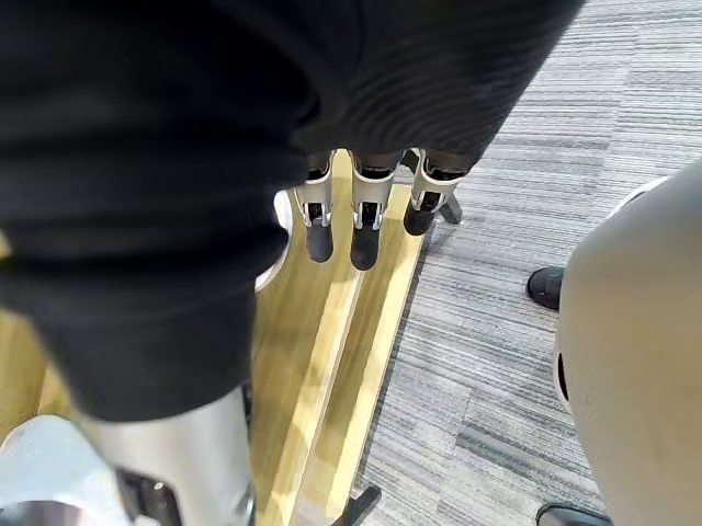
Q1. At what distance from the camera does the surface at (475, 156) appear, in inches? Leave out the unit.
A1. 4.1

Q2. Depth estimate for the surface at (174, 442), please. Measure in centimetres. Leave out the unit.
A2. 5.0

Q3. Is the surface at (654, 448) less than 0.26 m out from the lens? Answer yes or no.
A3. Yes.

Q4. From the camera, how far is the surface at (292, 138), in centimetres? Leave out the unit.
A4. 5.5

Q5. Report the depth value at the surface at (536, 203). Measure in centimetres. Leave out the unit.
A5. 51.4

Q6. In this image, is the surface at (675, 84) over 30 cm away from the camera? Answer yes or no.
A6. Yes.

